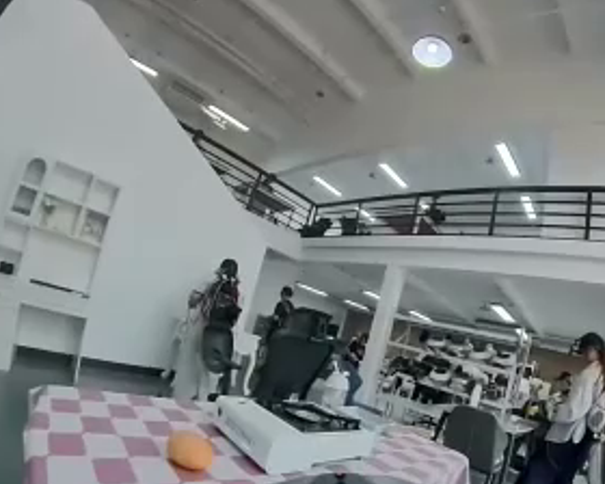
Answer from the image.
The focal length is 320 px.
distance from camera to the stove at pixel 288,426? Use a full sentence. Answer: Relative to the camera, the stove at pixel 288,426 sits at a depth of 0.62 m.
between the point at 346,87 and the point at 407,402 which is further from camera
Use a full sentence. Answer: For the point at 346,87 versus the point at 407,402, the deeper object is the point at 346,87.
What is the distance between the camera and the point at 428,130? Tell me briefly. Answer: The point at 428,130 is at a depth of 5.88 m.
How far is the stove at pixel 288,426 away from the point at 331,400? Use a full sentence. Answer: distance from the stove at pixel 288,426 to the point at 331,400 is roughly 0.59 m
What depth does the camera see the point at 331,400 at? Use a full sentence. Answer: Along the camera's viewing axis, the point at 331,400 is 1.15 m out.
